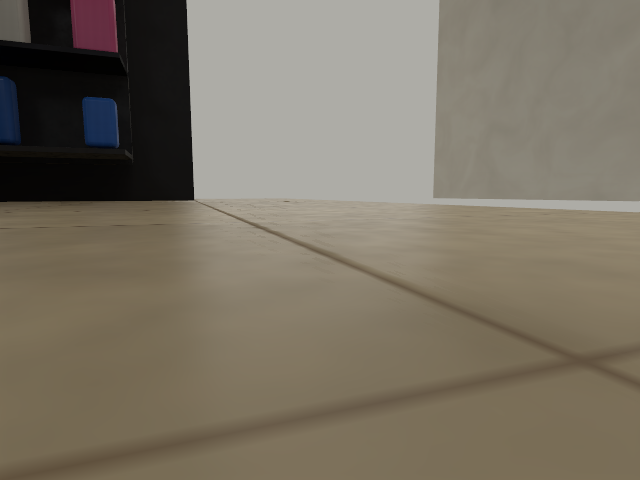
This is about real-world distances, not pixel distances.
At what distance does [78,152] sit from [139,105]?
69.8cm

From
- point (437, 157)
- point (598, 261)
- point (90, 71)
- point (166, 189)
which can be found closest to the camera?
point (598, 261)

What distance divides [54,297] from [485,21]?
13.761ft

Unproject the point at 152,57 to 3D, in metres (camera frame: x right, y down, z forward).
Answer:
(-1.188, -1.294, 2.761)

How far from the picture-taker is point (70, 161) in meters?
2.560

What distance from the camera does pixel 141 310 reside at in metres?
0.162

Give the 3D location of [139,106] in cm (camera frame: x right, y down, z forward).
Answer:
(-128.3, -94.9, 276.7)

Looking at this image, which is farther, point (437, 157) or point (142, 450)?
point (437, 157)

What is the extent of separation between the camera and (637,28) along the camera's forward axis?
92.99 inches

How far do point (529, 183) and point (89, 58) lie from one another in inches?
126.31

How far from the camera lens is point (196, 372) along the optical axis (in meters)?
0.106

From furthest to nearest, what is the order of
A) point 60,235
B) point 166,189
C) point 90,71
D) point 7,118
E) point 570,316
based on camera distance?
point 166,189
point 90,71
point 7,118
point 60,235
point 570,316

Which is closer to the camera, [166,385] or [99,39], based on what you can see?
[166,385]

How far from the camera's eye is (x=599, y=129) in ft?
8.525

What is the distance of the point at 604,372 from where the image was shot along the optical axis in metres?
0.105

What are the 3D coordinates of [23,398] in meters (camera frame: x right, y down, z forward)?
(-0.070, 0.038, 0.092)

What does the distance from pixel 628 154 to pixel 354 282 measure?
2.987 meters

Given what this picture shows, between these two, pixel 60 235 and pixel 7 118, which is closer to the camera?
pixel 60 235

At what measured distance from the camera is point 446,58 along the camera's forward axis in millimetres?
4023

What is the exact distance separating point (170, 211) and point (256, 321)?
1.032 metres

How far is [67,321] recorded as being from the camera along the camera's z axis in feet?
0.487

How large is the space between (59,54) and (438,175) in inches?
135.40

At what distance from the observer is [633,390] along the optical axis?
9.6 cm
